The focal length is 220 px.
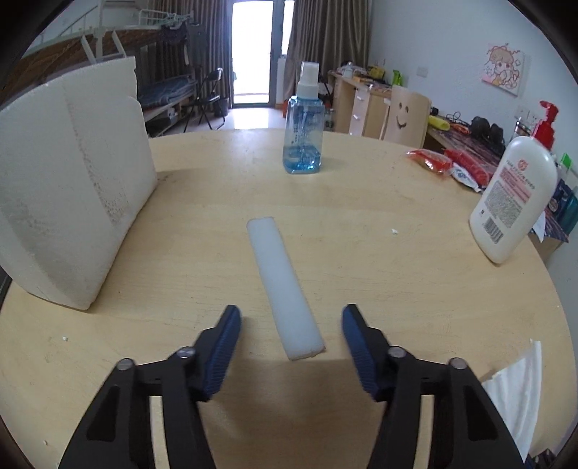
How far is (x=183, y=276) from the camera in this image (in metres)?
0.151

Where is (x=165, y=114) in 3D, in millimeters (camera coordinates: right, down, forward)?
(-1578, -1725, 2094)

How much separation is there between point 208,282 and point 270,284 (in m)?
0.046

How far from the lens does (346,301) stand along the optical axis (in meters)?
0.146

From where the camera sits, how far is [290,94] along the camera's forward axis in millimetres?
2699

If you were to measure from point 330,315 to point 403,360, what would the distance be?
73 millimetres

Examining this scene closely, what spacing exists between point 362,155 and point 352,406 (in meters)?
0.315

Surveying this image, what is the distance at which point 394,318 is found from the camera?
0.139m

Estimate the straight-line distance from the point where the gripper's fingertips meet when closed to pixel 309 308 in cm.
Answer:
1.7

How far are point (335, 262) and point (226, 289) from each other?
0.083m

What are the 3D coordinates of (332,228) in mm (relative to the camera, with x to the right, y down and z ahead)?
(36, -19, 191)

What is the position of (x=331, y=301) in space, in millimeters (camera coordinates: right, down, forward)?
(27, 34, 146)

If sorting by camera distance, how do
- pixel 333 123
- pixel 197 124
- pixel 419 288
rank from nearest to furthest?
pixel 419 288, pixel 333 123, pixel 197 124

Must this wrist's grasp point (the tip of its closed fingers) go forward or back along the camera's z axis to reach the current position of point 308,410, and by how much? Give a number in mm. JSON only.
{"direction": "back", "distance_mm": 31}

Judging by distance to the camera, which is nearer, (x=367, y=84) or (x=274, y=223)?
(x=274, y=223)

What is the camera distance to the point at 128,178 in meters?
0.164

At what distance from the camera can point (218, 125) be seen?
2388mm

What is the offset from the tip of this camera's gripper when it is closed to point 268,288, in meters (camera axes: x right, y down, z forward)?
(-0.014, -0.011, 0.011)

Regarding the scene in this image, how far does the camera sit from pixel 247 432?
89 mm

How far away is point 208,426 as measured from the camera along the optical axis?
88 mm

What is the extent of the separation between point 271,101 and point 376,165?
3529 mm

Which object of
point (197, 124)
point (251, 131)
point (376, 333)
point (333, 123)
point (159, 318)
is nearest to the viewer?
point (376, 333)

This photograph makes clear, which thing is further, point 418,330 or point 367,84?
point 367,84

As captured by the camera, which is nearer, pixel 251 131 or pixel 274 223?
pixel 274 223

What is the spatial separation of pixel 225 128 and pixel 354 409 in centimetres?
283.6

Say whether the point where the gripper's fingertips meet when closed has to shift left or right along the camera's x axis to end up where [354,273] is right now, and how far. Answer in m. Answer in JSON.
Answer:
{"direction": "right", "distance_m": 0.048}

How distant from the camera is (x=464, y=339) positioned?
0.125 metres
